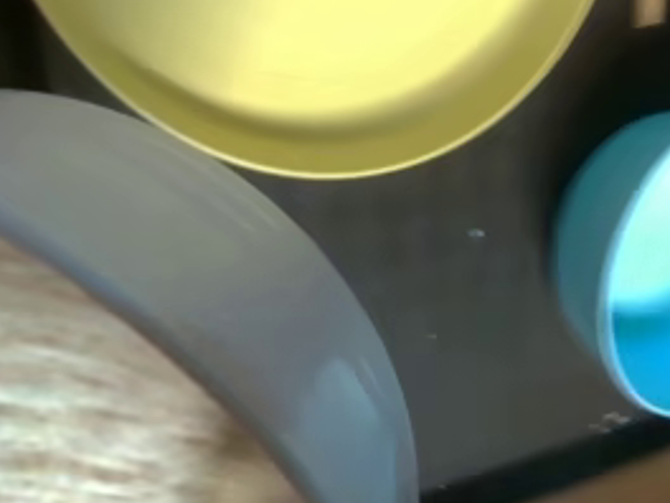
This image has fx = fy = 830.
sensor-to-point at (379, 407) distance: 0.10 meters.
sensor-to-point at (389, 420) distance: 0.10 meters.
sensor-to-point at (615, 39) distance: 0.30 meters.
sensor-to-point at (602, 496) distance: 0.37 meters.
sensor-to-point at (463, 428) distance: 0.32 meters.
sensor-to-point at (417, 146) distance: 0.26 meters.
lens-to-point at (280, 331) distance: 0.08 meters.
